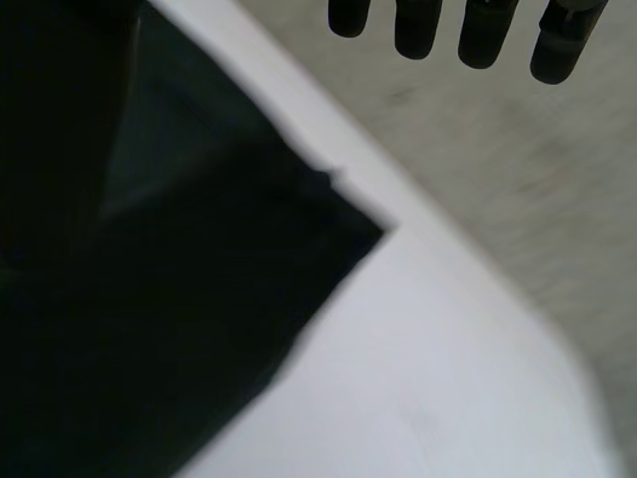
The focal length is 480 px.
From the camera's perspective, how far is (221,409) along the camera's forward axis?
0.220 m

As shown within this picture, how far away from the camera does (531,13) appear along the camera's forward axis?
54.2cm

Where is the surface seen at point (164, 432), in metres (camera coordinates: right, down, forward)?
(-0.063, 0.079, 0.196)

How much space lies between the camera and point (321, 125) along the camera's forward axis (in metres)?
0.575

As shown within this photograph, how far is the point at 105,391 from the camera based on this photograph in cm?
19.1

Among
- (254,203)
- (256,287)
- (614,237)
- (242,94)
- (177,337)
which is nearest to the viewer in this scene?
(177,337)

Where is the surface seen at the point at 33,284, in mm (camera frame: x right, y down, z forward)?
(-118, 19, 199)

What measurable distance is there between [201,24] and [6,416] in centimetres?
46.2

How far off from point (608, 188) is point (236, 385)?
21.07 inches

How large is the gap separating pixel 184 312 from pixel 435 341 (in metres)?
0.238

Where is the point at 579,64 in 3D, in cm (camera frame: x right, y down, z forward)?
(30.4, -20.3, 54.0)

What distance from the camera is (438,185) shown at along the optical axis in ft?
2.112

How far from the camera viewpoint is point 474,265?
631 mm

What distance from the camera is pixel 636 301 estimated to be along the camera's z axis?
601 mm

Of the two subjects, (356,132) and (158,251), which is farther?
(356,132)

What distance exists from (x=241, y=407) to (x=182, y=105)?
0.805 ft

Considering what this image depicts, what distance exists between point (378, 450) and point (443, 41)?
497 mm

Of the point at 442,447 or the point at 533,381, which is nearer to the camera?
the point at 442,447

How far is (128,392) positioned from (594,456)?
1.614ft

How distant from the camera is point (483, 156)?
61.1 centimetres

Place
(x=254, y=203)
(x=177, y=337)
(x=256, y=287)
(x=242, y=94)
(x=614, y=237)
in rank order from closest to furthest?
(x=177, y=337) < (x=256, y=287) < (x=254, y=203) < (x=242, y=94) < (x=614, y=237)

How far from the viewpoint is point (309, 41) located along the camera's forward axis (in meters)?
0.643

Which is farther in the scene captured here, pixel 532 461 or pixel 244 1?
pixel 244 1
